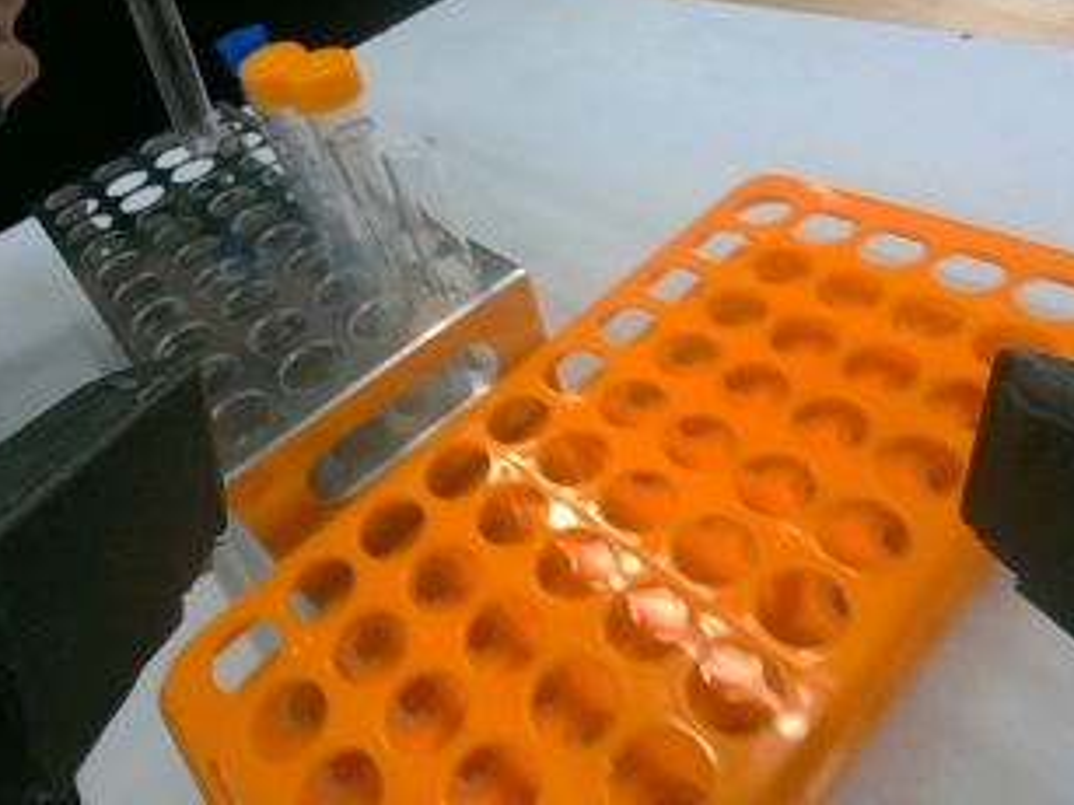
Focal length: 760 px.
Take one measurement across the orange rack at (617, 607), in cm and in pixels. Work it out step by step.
Physical size ≈ 12.6 cm
Edges: (525, 361), (848, 756)
Apparent size = √((848 − 525)² + (756 − 361)²) = 510 px
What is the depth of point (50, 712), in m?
0.061
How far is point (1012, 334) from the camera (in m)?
0.193
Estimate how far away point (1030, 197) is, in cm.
29.6
